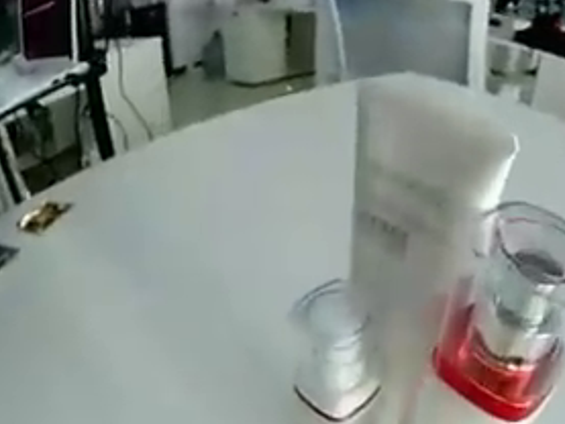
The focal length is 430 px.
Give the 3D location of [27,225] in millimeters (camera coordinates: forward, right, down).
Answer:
(471, -316, -5)

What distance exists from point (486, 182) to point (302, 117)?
0.597 metres

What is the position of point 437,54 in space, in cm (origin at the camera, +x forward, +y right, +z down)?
(101.1, 36.7, -42.5)

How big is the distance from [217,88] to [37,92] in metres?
3.187

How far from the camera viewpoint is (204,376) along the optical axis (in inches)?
10.25

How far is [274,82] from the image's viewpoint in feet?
12.104

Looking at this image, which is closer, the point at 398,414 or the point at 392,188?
the point at 392,188

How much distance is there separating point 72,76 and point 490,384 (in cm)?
73.6

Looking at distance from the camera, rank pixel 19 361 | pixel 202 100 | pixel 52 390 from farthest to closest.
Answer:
pixel 202 100
pixel 19 361
pixel 52 390

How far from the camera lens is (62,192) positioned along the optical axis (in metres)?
0.535

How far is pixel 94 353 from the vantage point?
28.5cm

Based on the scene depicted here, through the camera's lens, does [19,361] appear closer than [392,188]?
No

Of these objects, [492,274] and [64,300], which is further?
[64,300]

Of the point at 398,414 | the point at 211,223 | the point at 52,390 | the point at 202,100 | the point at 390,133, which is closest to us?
the point at 390,133

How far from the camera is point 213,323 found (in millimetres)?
301

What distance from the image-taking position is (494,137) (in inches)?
4.02

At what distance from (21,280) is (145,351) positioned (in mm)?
194

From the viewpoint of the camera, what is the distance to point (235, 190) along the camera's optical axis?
476mm

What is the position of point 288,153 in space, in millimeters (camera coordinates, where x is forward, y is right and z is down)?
(553, 6, -75)

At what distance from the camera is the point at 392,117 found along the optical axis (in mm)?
128

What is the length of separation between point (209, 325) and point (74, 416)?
0.117 metres

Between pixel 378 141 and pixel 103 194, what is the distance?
44.9 centimetres

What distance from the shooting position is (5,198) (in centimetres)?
154.9
